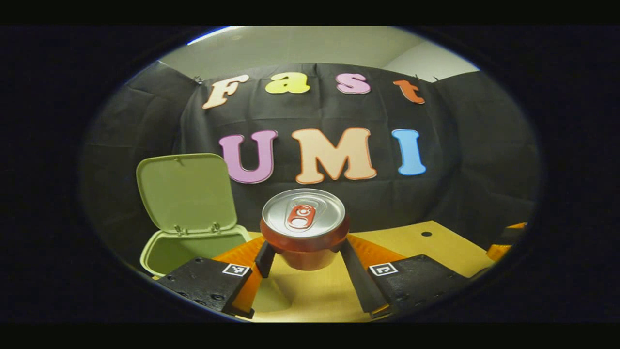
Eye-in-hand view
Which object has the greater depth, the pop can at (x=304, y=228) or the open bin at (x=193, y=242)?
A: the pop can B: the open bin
B: the open bin
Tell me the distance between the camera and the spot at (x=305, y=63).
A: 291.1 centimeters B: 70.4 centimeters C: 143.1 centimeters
B: 70.4 centimeters
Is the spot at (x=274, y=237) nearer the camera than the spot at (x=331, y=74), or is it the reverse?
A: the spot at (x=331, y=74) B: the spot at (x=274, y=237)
B: the spot at (x=274, y=237)
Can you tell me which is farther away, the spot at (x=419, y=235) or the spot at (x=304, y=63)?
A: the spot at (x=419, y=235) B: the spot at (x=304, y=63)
B: the spot at (x=304, y=63)
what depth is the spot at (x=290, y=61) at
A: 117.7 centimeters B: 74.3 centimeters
B: 74.3 centimeters
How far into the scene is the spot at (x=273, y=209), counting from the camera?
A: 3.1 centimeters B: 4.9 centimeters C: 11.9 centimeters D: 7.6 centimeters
C: 11.9 centimeters
